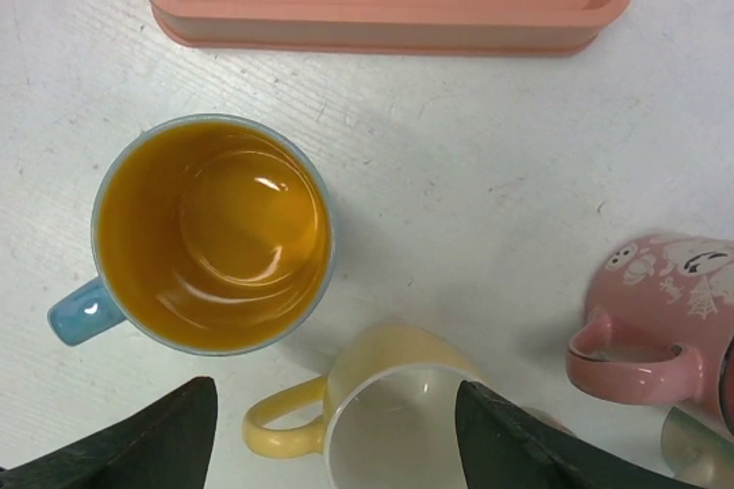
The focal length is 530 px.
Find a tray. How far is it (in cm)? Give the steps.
Location: (548, 27)
Opposite edges: (161, 27), (603, 27)
Size in the image = 603 - 161 = 442 px
Actual size ≈ 21.3 cm
Distance from the camera = focal length * actual size / size in the image = 530 * 21.3 / 442 = 25.5 cm
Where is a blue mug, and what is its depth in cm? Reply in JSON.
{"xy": [215, 233], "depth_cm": 28.9}
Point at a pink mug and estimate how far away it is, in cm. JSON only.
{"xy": [695, 303], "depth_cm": 22.6}
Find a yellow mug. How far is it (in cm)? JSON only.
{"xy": [383, 432], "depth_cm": 30.0}
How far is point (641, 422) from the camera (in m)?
0.339
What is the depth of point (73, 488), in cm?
7.2
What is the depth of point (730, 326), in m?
0.203
